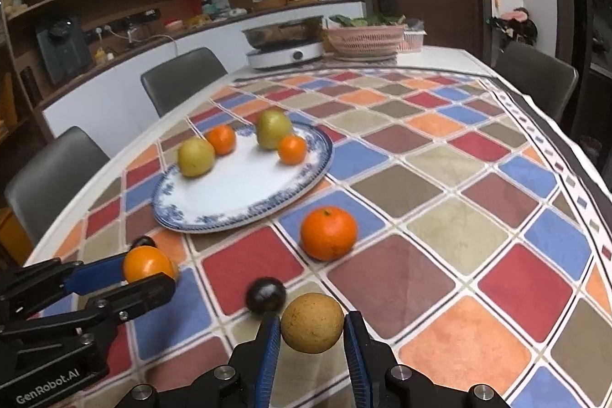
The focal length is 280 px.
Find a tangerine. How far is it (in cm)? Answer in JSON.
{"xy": [329, 231], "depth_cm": 18.7}
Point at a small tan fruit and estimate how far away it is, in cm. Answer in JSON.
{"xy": [311, 322], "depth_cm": 10.9}
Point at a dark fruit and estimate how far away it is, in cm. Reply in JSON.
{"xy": [265, 293], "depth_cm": 16.9}
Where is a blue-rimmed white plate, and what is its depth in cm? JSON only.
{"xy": [247, 184], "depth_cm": 28.9}
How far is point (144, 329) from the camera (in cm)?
18.6
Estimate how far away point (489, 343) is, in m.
0.141
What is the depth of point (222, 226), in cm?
23.1
